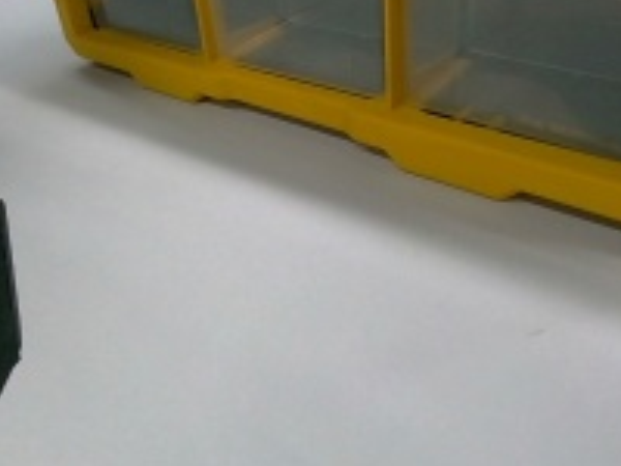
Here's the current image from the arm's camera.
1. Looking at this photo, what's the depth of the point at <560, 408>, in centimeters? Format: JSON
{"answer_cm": 20.0}
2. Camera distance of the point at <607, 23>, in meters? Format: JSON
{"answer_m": 0.232}
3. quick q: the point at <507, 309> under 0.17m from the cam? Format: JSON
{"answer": false}
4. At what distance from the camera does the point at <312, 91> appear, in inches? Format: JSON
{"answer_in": 13.0}
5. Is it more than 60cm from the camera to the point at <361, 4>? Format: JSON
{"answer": false}
